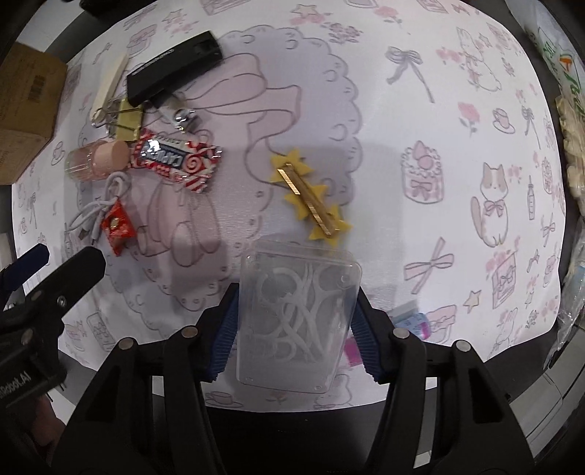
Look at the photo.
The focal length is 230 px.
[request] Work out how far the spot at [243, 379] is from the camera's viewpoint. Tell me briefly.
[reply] Seen from the camera, the spot at [243, 379] lies at a depth of 114 millimetres.
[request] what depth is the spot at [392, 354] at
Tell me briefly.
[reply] From where the picture was taken, the spot at [392, 354] is about 70 millimetres away.
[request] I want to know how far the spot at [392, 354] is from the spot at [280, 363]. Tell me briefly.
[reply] The real-world distance between the spot at [392, 354] and the spot at [280, 363] is approximately 66 millimetres.
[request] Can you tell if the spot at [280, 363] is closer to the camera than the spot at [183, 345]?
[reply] no
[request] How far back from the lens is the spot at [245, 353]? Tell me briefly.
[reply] Looking through the camera, the spot at [245, 353] is about 112 millimetres away.
